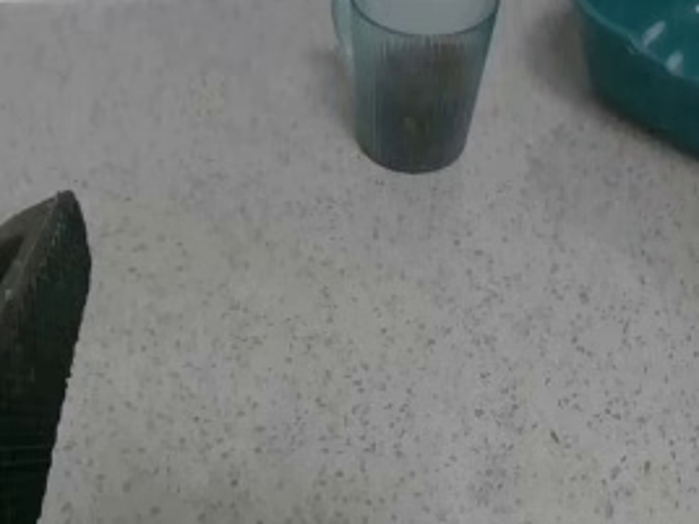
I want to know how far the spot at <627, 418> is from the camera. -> 0.421 metres
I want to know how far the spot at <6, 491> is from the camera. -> 0.090 metres
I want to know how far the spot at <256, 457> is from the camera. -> 0.406 metres
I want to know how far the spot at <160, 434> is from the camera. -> 0.413 metres
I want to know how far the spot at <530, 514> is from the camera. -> 0.389 metres
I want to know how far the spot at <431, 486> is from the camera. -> 0.397 metres
